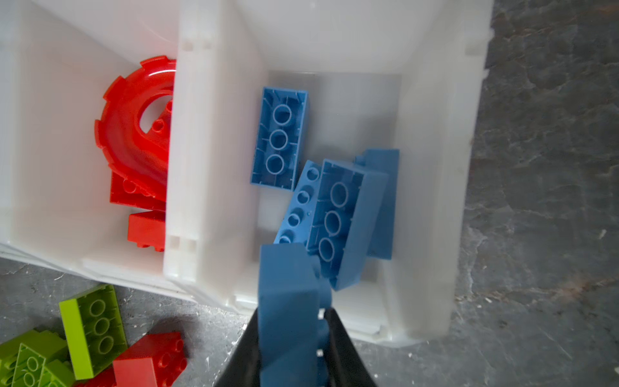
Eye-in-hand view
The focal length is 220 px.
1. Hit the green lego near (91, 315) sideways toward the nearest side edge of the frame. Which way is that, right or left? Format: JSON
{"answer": "left"}
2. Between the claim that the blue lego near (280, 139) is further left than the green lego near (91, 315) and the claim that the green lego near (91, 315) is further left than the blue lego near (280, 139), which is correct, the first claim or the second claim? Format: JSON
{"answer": "the second claim"}
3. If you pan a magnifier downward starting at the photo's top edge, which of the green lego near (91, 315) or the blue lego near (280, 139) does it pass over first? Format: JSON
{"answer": "the blue lego"}
